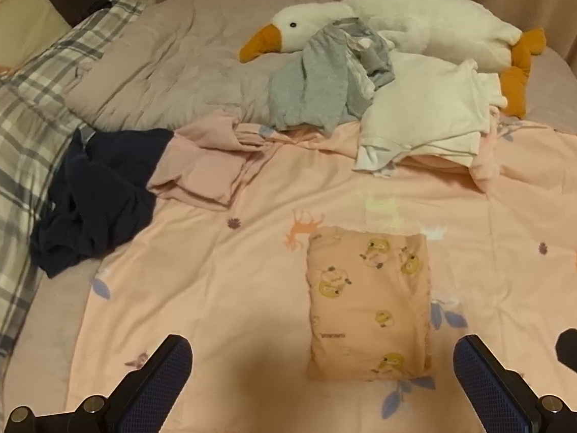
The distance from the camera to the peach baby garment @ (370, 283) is 440 millimetres.
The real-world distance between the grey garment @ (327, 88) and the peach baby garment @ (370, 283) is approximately 411 millimetres.
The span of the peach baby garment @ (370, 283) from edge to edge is 174 millimetres.
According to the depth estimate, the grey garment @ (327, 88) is 590 millimetres from the camera.
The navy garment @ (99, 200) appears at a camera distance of 430 millimetres.
